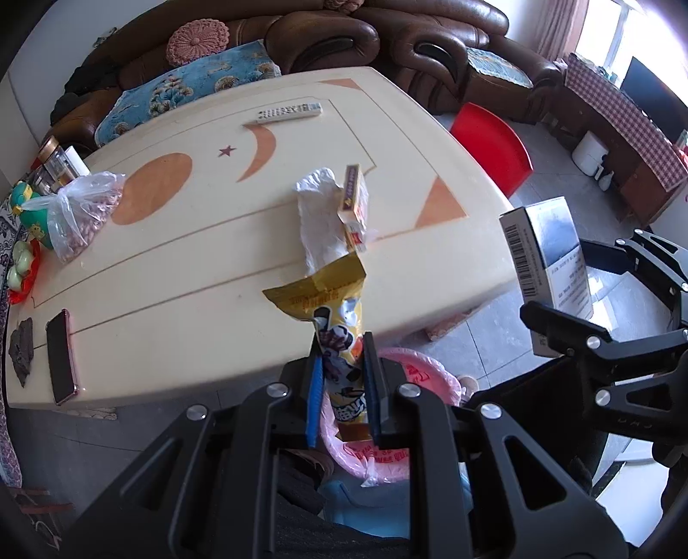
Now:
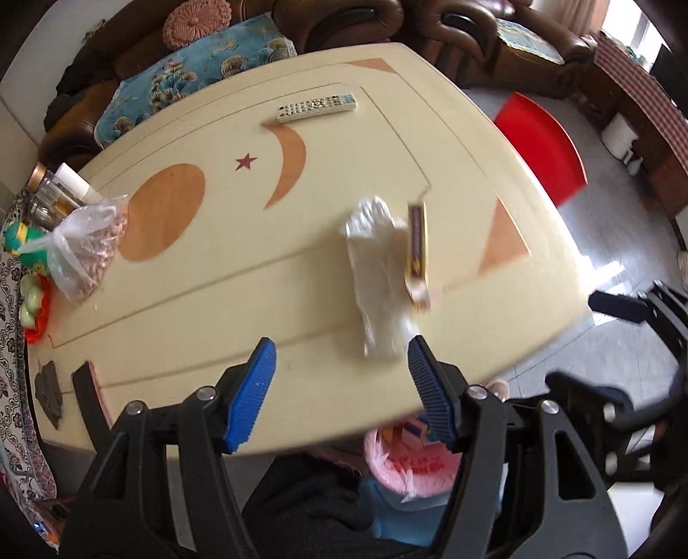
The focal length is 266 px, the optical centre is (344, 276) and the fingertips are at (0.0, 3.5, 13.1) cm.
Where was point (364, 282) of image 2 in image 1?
[309, 224]
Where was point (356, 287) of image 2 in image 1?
[301, 229]
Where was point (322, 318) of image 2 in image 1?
[273, 258]
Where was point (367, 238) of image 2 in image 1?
[313, 192]
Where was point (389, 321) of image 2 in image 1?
[327, 253]
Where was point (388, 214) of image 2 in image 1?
[332, 176]
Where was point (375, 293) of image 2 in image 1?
[317, 234]
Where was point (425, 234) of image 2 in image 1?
[358, 184]
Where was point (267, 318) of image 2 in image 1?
[227, 259]
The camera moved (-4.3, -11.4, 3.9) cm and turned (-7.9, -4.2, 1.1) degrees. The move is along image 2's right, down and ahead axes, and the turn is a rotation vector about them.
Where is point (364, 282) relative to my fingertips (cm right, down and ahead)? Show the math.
In image 1: (309, 224)
Lens distortion: small
Corrected for the turn = (309, 224) rotated by (7.9, 4.2, -1.1) degrees = (326, 186)
Disparity in y = 186 - 282 = -96 px
Pixels from centre = 186 - 276 = -90 px
Depth = (focal length · move down - pixels from centre · move ahead) / disparity = (266 · (-11.4) - (-90) · 3.9) / (-96) = (-3032.4 - (-351)) / (-96) = -2681.4 / (-96) = 27.9 cm
Right of the camera = (x - centre x) · depth / focal length = (364 - 344) · 27.9 / 266 = 2.1 cm
Down from the camera = (y - centre y) · depth / focal length = (282 - 276) · 27.9 / 266 = 0.6 cm
Offset = (right, down, depth) - fingertips = (2.1, 0.6, 27.9) - (0.0, 3.5, 13.1) = (2.1, -2.9, 14.8) cm
Would closing now pinch that exact spot? no
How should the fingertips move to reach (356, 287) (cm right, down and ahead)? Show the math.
In image 1: (301, 229)
Lens distortion: small
Corrected for the turn = (301, 229) rotated by (7.9, 4.2, -1.1) degrees = (318, 191)
Disparity in y = 191 - 287 = -96 px
Pixels from centre = 191 - 276 = -85 px
Depth = (focal length · move down - pixels from centre · move ahead) / disparity = (266 · (-11.4) - (-85) · 3.9) / (-96) = (-3032.4 - (-331.5)) / (-96) = -2700.9 / (-96) = 28.1 cm
Right of the camera = (x - centre x) · depth / focal length = (356 - 344) · 28.1 / 266 = 1.3 cm
Down from the camera = (y - centre y) · depth / focal length = (287 - 276) · 28.1 / 266 = 1.2 cm
Offset = (right, down, depth) - fingertips = (1.3, 1.2, 28.1) - (0.0, 3.5, 13.1) = (1.3, -2.3, 15.0) cm
Would closing now pinch that exact spot? no
